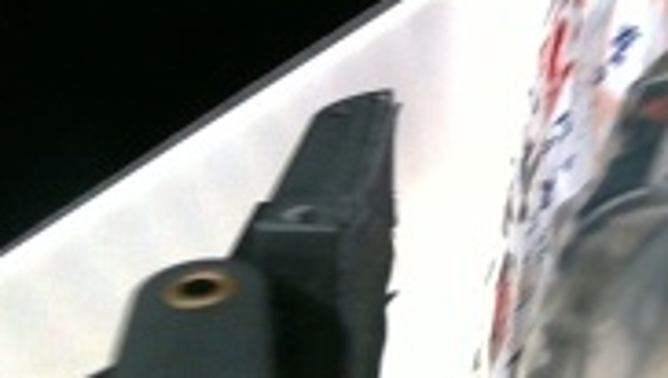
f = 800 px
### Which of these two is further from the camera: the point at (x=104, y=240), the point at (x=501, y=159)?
the point at (x=501, y=159)

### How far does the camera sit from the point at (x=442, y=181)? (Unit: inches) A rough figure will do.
Its depth is about 11 inches.

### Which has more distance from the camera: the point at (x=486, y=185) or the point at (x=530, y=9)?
The point at (x=486, y=185) is the farther one.

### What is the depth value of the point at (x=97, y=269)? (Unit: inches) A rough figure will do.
9 inches or so.

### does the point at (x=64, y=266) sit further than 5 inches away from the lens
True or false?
True

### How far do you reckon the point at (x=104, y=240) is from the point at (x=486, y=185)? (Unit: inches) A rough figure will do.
It comes to 5 inches.

